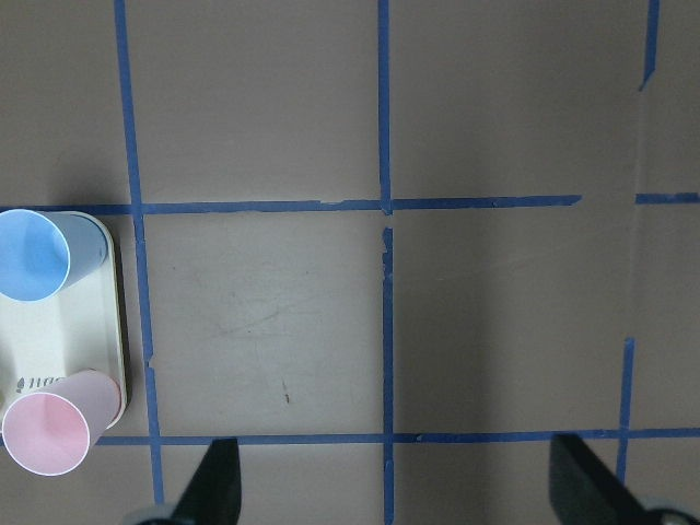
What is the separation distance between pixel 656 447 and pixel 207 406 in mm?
467

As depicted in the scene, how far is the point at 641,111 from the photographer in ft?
1.541

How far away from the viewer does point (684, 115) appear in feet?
1.542

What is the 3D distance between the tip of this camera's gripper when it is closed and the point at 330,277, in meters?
0.340

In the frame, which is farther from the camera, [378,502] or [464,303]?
[378,502]

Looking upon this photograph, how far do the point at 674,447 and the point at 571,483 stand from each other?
19.60 inches

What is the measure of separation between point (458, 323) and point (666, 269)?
0.209m

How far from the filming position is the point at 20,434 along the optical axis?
0.441m

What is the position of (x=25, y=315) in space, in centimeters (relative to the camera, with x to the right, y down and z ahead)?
(-32.7, 5.4, 50.1)

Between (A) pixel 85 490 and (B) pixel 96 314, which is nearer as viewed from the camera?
(B) pixel 96 314

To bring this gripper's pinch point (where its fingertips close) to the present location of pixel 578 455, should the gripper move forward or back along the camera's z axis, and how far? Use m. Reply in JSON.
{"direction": "back", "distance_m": 0.030}

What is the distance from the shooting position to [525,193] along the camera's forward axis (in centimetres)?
48.2

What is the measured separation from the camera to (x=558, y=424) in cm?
52.0

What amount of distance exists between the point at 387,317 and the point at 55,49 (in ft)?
1.312

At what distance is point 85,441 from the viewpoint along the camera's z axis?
46.9cm

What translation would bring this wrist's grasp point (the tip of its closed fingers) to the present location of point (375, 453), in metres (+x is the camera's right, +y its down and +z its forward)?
(0.010, 0.140, 0.364)

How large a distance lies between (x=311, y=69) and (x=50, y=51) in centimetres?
24.1

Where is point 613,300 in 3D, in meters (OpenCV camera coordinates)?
(0.255, 0.038, 0.498)

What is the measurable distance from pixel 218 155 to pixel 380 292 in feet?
0.665

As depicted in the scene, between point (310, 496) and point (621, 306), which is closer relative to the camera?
point (621, 306)

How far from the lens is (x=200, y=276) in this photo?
497 millimetres

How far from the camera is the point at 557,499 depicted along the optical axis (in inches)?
5.56

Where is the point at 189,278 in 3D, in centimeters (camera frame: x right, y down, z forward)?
(-16.2, 1.6, 49.7)

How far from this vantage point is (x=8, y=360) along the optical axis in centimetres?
50.8

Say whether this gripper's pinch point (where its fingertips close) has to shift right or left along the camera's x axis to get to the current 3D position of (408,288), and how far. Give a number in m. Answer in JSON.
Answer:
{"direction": "right", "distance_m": 0.041}
